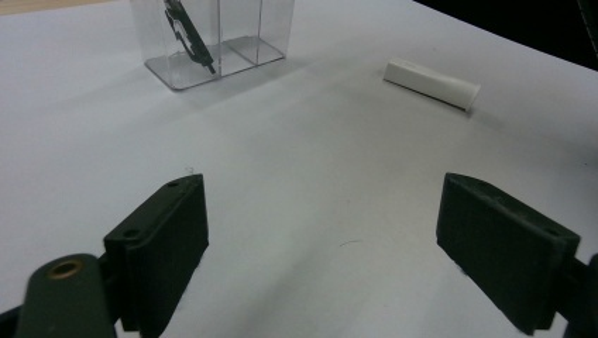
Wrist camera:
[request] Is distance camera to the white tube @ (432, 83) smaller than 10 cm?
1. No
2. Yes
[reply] 1
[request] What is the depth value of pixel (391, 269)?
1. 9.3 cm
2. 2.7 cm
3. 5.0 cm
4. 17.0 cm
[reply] 4
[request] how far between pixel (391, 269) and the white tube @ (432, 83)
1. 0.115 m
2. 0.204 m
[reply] 2
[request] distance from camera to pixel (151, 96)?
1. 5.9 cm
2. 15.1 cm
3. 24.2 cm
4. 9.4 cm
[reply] 3
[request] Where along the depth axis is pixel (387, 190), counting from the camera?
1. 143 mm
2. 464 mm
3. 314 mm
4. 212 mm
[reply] 4
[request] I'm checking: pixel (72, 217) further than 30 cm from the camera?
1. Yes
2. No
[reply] 2
